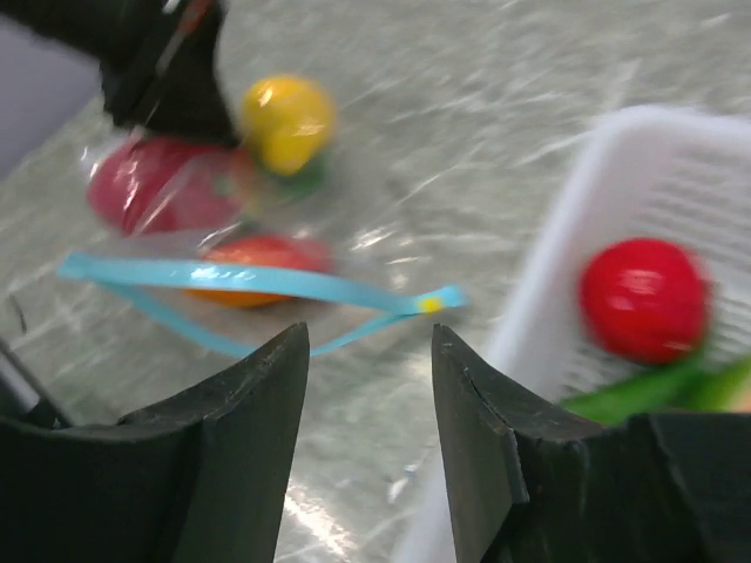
(1) What is the lateral distance, with direction, from the gripper tips to the yellow toy in centimeters? A rough figure will do. Leave out the unit. Use signs: + is right.
Solution: -7
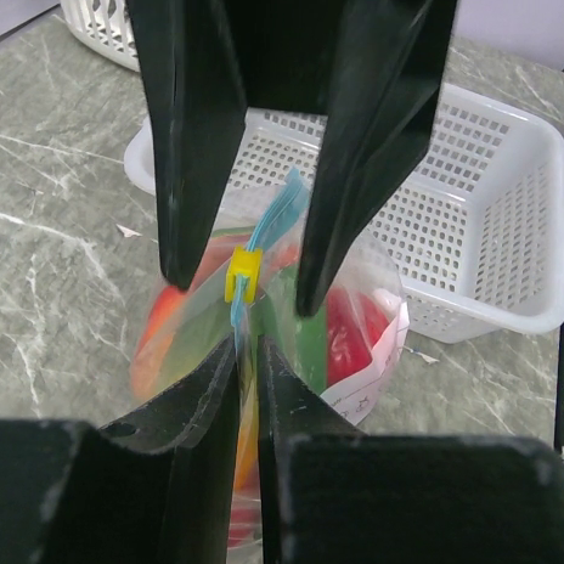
(2) What is the lateral distance, with direction, from the gripper tips to the white slotted plastic basket at (477, 227) in centimeters? A rough figure will do. Leave out the unit. Count right as positive.
Solution: 22
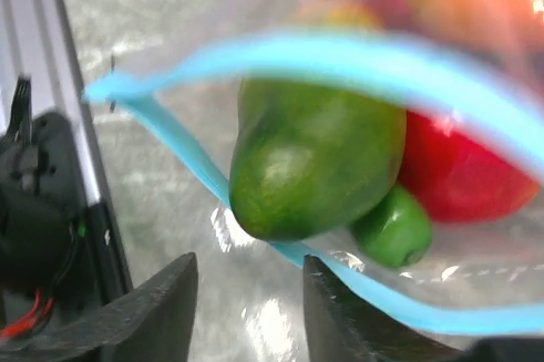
(3) What is the lateral distance, with direction, from the gripper tips to the glossy red apple at (460, 181) in centimeters? A rough figure will do. Leave out the unit. Count right as positive.
Solution: 9
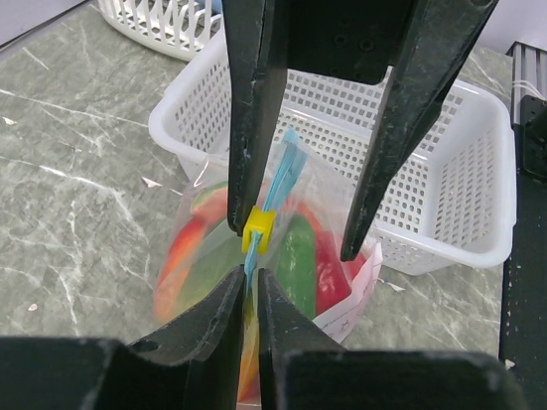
(4) What is the lateral distance, with direction, from the gripper tips to the white slotted plastic basket at (445, 213) in centimeters? A rough figure will do. Leave out the unit. Use signs: + is right.
Solution: 21
